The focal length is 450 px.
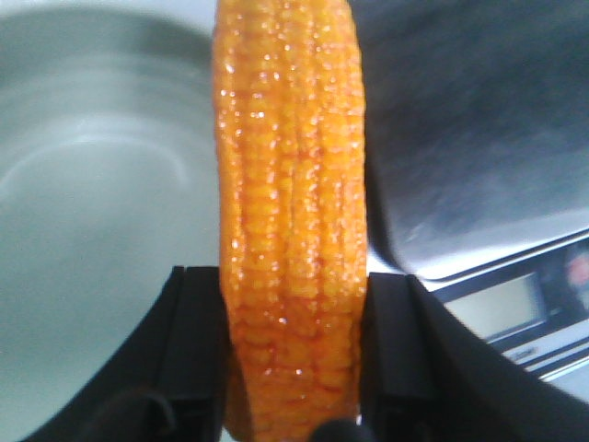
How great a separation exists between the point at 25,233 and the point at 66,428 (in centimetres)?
12.6

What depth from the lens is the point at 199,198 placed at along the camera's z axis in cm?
18.5

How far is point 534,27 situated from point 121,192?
18.0cm

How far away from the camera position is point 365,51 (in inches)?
6.71

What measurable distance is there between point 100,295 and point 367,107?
124mm

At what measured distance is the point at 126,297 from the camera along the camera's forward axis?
0.575 ft

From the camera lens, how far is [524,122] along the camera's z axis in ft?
0.598

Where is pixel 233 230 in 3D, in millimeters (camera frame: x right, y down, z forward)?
(-13, 6, 97)

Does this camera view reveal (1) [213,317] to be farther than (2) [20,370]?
No

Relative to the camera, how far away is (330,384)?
0.322ft

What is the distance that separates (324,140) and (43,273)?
0.130 meters

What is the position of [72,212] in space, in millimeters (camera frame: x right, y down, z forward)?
(-86, 5, 174)

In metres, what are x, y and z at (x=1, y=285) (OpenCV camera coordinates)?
(-0.107, 0.031, 0.166)

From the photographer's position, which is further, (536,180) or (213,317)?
(536,180)

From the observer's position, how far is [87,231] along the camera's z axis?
175mm

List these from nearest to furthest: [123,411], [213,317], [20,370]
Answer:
1. [123,411]
2. [213,317]
3. [20,370]

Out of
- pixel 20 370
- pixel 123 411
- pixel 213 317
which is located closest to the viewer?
pixel 123 411

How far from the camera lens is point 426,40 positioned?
176 millimetres

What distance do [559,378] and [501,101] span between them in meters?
0.122

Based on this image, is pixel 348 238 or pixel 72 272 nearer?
pixel 348 238

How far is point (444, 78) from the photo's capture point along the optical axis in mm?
176

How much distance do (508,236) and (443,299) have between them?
0.117ft

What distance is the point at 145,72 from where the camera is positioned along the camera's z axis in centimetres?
18.1
